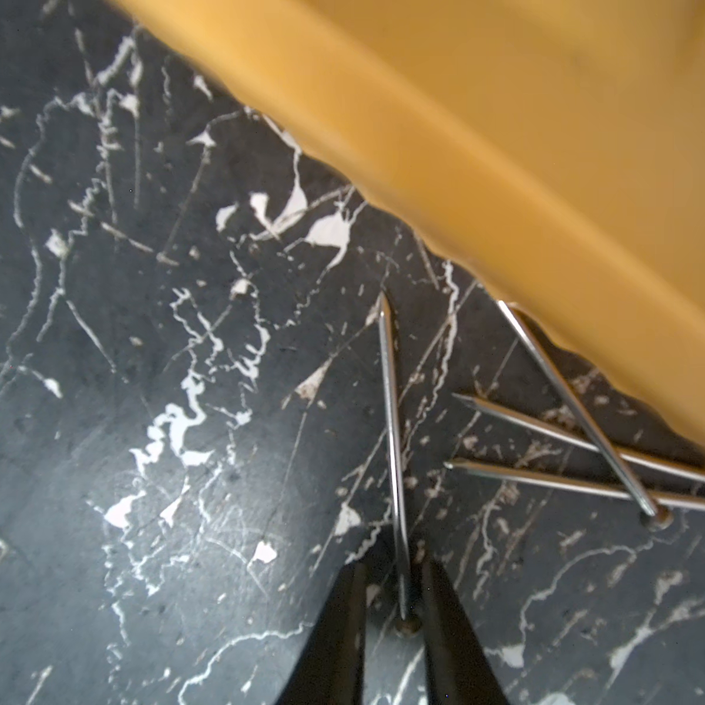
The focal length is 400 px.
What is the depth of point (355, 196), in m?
0.091
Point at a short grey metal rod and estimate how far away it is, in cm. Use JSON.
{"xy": [659, 517], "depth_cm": 9.2}
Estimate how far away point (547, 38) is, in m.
0.085
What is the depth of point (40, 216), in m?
0.092
